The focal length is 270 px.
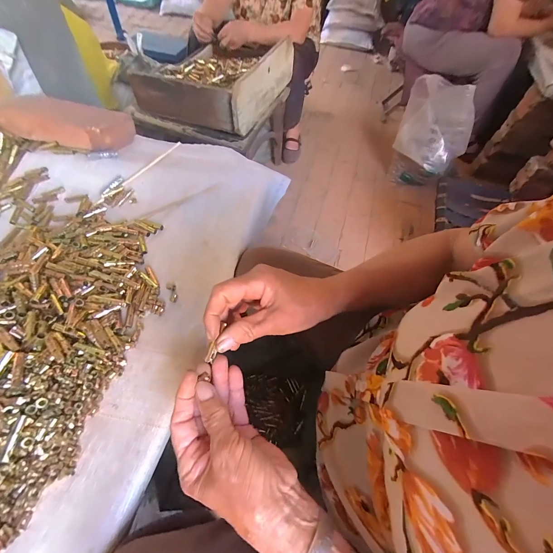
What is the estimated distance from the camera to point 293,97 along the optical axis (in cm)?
115.6

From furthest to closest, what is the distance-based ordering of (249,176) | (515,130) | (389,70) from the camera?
(389,70), (515,130), (249,176)

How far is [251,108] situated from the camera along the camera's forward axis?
82.2 cm

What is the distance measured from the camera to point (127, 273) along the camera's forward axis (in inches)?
15.31

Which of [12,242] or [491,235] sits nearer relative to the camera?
[491,235]

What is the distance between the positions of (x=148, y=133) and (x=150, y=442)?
96.2cm

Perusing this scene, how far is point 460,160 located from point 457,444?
181.9cm

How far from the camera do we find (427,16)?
1.390 metres

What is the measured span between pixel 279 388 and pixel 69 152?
2.078 feet

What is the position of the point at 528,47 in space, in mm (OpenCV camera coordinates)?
(1194, -1084, 1299)

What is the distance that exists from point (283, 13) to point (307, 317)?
1360 millimetres

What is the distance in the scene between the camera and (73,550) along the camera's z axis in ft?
0.820

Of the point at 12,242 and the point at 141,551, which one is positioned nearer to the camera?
the point at 141,551

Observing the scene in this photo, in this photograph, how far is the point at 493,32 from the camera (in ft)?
4.319

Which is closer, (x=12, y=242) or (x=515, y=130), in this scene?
(x=12, y=242)

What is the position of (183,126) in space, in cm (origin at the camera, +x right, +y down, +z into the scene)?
(-29.8, -48.0, 87.7)

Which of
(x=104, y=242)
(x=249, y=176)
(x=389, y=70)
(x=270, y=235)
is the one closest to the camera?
(x=104, y=242)

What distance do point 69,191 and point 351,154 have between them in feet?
4.352

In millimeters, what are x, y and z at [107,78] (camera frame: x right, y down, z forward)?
(-680, -794, 1100)

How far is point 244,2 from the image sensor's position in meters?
1.141

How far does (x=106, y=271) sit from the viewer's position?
15.62 inches

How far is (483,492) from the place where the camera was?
0.488 ft

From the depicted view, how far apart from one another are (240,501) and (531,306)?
239mm
